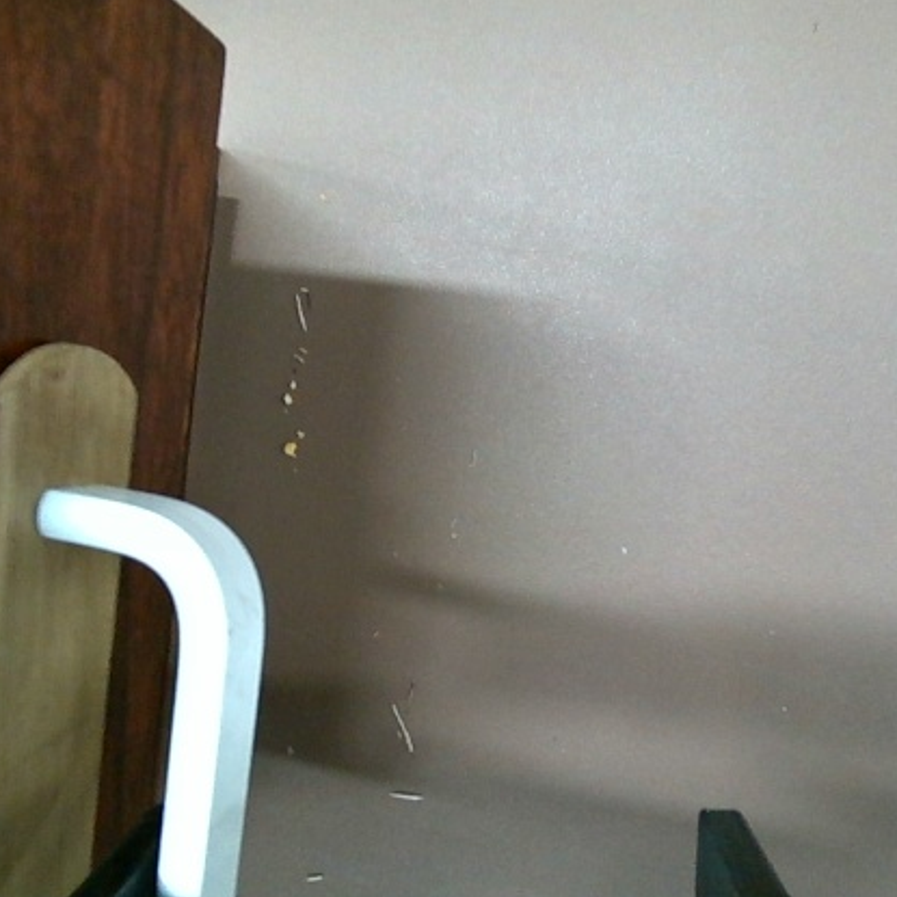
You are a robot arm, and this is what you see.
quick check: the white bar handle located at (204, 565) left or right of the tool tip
left

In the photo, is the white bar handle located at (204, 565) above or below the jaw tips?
above

